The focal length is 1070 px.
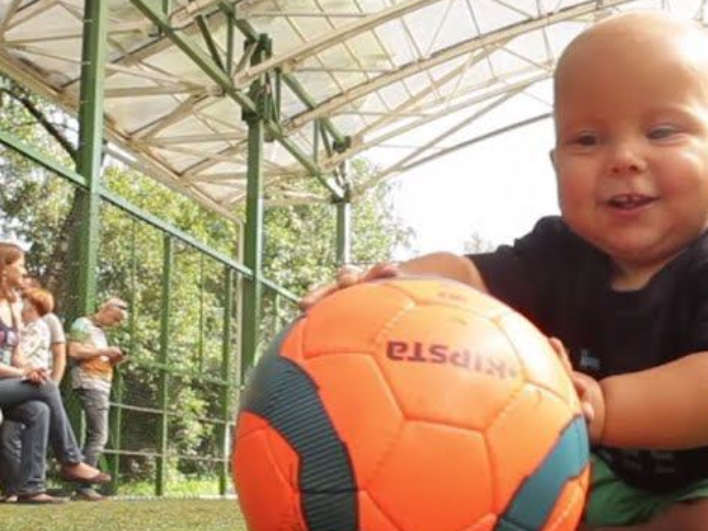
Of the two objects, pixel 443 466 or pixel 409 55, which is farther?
pixel 409 55

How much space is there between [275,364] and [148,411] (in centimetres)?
998

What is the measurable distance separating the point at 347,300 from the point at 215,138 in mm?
15624

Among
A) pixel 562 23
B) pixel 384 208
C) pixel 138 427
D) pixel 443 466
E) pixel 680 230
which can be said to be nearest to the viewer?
pixel 443 466

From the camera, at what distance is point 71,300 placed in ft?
31.5

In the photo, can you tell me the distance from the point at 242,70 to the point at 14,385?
8634mm

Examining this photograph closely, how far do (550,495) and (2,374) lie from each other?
231 inches

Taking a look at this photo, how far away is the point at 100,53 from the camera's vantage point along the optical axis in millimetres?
10970

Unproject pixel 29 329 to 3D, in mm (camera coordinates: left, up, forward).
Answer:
(2191, -445, 7547)

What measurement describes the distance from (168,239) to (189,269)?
32.1 inches

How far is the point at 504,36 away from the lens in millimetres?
16331

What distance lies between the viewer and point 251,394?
180cm

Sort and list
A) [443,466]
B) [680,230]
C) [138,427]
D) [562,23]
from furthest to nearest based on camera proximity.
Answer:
[562,23] → [138,427] → [680,230] → [443,466]

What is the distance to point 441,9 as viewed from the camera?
51.8 ft

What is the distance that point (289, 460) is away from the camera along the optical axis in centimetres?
164

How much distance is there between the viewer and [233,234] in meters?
32.4

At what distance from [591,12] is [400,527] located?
1558cm

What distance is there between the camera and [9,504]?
21.8 ft

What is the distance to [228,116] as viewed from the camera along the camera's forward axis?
55.4ft

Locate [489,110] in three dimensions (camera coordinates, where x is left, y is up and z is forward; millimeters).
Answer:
(-2379, 2667, 18423)

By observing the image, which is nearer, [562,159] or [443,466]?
[443,466]

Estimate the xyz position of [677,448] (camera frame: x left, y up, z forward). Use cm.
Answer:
(-57, -32, 183)

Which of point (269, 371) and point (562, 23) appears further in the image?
point (562, 23)
